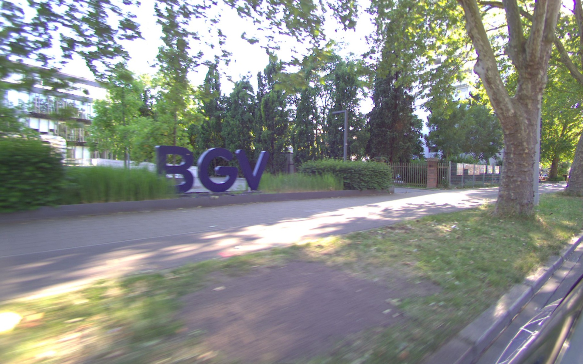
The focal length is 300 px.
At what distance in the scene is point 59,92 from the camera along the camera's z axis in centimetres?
737

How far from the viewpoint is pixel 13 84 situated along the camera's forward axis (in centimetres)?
695

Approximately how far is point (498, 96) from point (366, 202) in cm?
525

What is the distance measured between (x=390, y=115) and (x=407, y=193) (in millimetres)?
12610

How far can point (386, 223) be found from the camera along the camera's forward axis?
24.1 ft

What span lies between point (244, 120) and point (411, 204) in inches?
845

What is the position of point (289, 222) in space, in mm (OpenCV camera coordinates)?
(38, 1005, 7088)

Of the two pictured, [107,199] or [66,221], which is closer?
[66,221]

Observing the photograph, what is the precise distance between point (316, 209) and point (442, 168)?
20.3 m

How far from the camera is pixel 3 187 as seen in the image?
21.2 ft

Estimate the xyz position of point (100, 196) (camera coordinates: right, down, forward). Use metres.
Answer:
(-4.83, 0.45, 7.77)

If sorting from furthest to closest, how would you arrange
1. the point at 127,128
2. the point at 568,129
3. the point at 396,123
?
1. the point at 568,129
2. the point at 396,123
3. the point at 127,128

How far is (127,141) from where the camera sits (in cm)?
1810

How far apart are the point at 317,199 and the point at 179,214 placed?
19.4ft

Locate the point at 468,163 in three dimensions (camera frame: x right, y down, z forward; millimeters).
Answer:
(14383, -1171, 23964)

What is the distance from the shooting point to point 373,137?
91.1 ft

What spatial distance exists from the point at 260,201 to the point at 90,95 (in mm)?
5855

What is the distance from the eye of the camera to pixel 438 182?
73.5ft

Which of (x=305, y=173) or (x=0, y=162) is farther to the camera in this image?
(x=305, y=173)

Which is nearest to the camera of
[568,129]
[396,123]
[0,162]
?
[0,162]

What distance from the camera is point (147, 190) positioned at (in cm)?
860

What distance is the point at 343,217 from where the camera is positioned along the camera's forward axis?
8.04 metres

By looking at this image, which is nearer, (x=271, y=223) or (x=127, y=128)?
(x=271, y=223)
